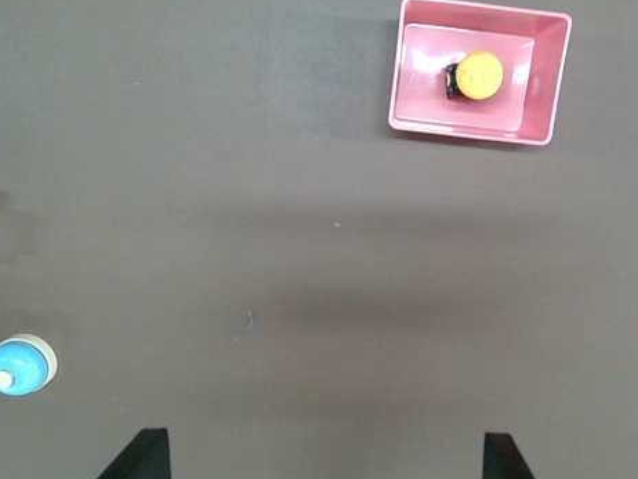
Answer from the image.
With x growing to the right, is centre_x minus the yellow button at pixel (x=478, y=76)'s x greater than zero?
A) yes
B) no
B) no
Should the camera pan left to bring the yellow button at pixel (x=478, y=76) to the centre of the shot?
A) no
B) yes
A) no
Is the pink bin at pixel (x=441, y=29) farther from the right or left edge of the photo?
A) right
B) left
B) left
